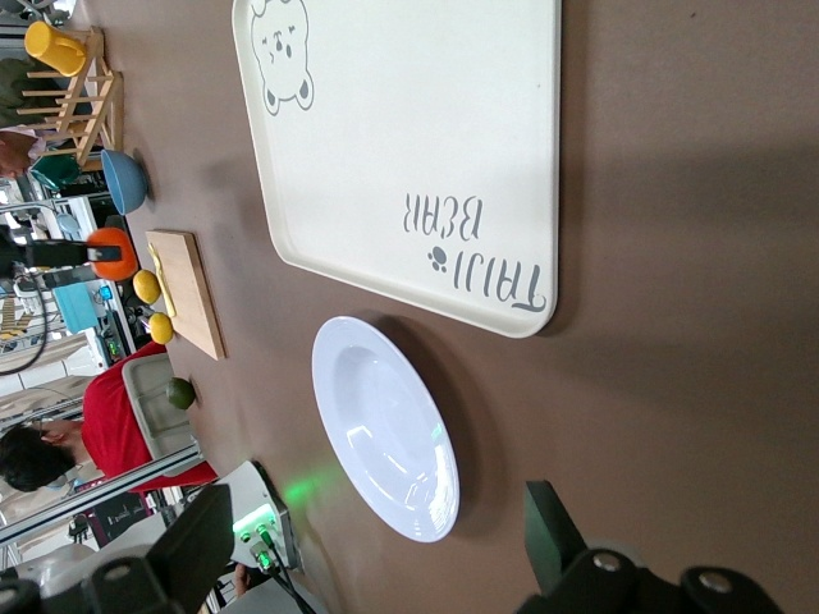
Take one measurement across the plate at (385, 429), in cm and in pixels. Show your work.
True size ~ 21.5 cm
Opposite edges: (330, 319), (440, 538)
Size in the image = sqrt((440 - 330)**2 + (538 - 319)**2) = 245 px
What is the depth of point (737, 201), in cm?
20.7
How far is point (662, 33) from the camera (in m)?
0.21
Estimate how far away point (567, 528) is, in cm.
11.8
